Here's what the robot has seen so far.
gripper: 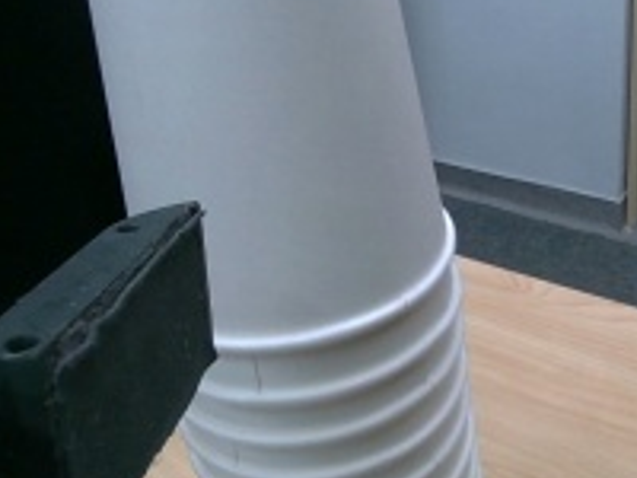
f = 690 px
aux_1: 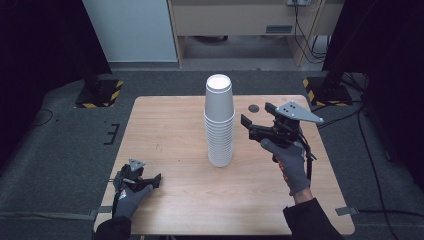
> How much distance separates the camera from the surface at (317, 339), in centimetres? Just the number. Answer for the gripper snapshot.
16.0
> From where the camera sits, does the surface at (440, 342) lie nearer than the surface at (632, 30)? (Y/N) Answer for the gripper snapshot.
Y
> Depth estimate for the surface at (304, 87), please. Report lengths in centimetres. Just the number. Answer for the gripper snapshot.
14.2
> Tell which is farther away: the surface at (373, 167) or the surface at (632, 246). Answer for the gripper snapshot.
surface at (632, 246)
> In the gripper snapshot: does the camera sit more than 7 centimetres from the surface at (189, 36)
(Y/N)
Y
